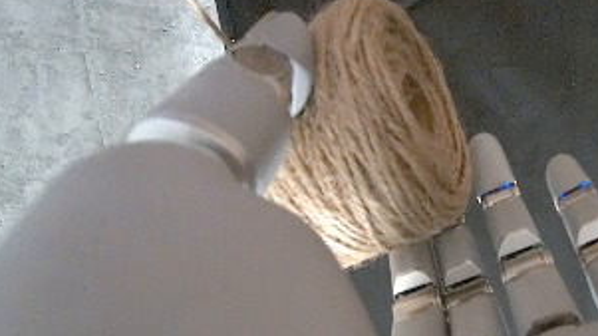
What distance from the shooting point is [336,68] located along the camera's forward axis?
12.2 cm

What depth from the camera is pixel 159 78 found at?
2.789ft

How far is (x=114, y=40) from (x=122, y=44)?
0.035 ft

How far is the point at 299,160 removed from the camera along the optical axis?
0.12 meters

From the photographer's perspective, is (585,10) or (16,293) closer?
(16,293)

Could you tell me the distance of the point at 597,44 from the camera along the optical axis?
1.204 feet

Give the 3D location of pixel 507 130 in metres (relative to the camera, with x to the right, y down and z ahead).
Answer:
(0.222, -0.041, 0.447)

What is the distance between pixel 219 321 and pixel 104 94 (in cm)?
80.2

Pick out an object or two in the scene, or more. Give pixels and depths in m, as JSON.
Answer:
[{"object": "spool", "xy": [376, 122], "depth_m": 0.116}]

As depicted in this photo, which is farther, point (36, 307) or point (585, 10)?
point (585, 10)

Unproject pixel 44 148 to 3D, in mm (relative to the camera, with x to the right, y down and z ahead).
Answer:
(-334, -15, 748)

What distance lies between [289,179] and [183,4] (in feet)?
2.68

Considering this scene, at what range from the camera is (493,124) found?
1.509 feet

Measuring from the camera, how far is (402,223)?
11.8cm

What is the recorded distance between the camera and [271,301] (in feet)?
0.17

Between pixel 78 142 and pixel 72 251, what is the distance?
769mm

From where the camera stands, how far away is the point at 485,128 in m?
0.47
